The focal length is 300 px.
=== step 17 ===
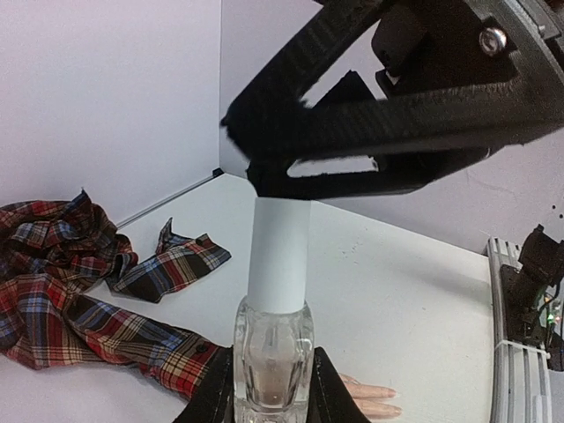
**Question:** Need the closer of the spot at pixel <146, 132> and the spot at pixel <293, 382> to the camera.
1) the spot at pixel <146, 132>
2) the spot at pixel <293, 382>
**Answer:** 2)

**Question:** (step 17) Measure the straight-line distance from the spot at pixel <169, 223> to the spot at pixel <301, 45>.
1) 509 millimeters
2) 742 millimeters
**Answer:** 1)

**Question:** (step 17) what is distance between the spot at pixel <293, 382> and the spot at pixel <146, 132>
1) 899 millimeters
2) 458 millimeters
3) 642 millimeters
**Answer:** 3)

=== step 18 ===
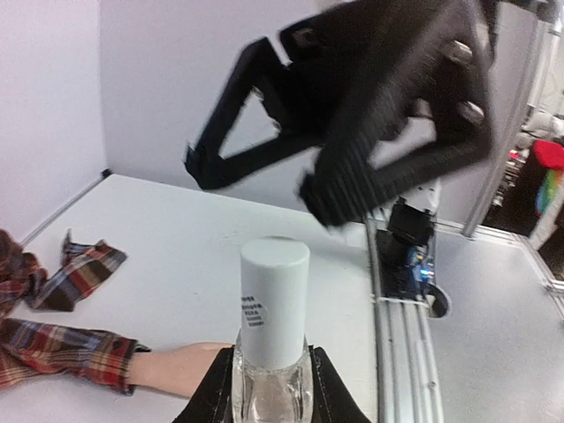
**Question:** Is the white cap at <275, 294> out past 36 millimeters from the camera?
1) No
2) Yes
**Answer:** 2)

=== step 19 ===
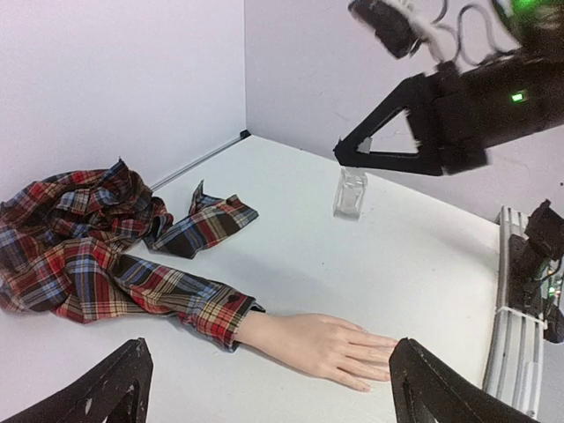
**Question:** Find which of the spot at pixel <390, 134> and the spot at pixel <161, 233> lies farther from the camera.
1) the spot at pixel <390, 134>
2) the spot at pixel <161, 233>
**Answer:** 1)

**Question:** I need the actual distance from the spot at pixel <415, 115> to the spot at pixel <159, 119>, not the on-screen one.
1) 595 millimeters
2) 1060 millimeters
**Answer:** 1)

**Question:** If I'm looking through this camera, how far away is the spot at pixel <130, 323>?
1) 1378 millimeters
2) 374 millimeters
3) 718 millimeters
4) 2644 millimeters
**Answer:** 2)

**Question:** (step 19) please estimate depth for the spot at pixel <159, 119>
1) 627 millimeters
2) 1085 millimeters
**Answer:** 1)

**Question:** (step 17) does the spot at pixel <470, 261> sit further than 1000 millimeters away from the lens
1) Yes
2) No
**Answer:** 2)

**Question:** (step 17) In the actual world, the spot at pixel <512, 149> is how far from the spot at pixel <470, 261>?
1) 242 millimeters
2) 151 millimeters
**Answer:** 1)

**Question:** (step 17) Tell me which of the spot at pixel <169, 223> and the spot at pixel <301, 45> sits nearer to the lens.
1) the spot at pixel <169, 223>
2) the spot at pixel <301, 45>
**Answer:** 2)

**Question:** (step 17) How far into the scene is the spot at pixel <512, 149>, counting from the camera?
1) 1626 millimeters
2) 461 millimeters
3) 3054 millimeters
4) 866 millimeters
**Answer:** 2)

